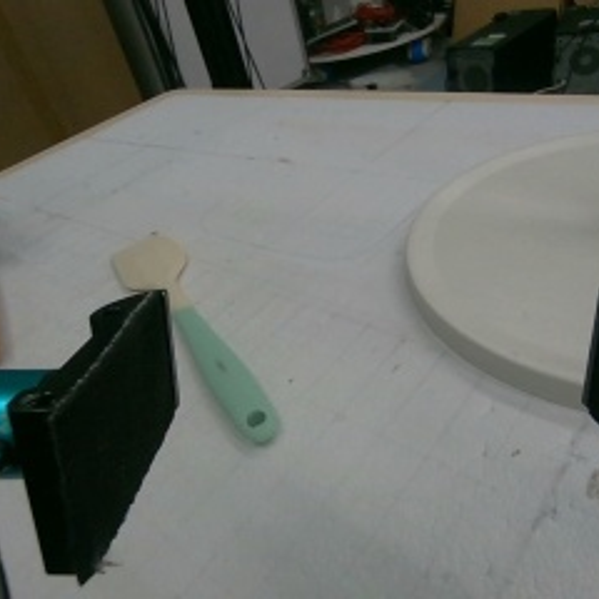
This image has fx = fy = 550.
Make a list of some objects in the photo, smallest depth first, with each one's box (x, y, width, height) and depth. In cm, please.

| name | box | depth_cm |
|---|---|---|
| green handle spatula | [112, 235, 168, 209] | 33.4 |
| black speaker | [447, 10, 110, 82] | 156.8 |

